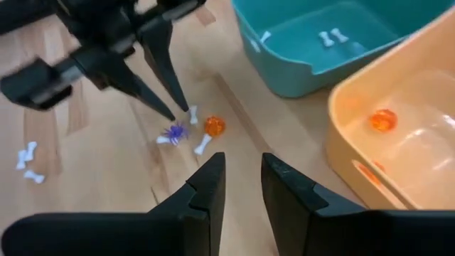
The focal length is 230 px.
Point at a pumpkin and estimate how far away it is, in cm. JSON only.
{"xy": [383, 120], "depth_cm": 23.3}
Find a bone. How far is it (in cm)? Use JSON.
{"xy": [202, 145], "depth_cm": 25.6}
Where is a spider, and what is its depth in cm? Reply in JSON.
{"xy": [174, 133], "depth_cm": 27.0}
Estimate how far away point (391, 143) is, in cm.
22.7
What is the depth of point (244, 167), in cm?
24.0
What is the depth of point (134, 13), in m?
0.197
